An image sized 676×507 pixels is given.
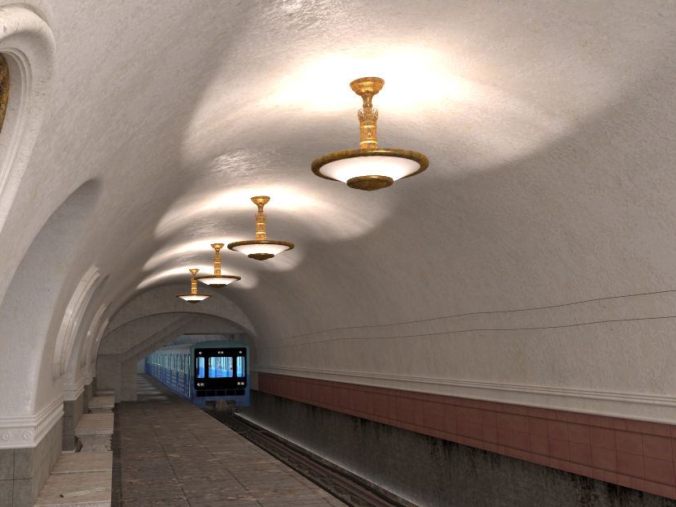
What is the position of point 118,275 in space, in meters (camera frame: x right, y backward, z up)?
(-3.69, -11.91, -0.37)

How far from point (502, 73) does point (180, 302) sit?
1996cm

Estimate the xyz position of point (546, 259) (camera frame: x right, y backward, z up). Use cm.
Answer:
(228, -799, -6)

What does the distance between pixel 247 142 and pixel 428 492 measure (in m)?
7.26

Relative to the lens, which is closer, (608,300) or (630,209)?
(630,209)

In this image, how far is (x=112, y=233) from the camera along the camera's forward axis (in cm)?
721

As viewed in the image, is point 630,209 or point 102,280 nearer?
point 630,209

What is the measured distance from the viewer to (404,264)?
1122cm

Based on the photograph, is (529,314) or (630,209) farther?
(529,314)

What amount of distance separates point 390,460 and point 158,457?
4.43 meters

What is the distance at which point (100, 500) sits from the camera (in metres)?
5.90

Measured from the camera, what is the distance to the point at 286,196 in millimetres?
10782

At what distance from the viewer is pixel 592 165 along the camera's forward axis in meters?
6.44

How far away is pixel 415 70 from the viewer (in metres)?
6.02

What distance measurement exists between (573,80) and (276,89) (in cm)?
235

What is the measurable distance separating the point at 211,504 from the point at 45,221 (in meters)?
5.34

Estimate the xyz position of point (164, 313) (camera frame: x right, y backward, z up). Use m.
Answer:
(-6.05, -24.84, -2.09)

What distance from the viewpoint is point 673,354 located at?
6680mm

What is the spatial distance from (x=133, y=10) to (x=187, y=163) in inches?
173

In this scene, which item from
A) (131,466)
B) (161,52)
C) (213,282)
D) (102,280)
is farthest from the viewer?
(213,282)

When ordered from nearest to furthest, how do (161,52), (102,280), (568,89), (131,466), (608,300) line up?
(161,52) → (568,89) → (608,300) → (102,280) → (131,466)

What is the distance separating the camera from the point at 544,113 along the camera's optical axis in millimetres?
6199

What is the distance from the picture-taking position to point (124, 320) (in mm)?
23775
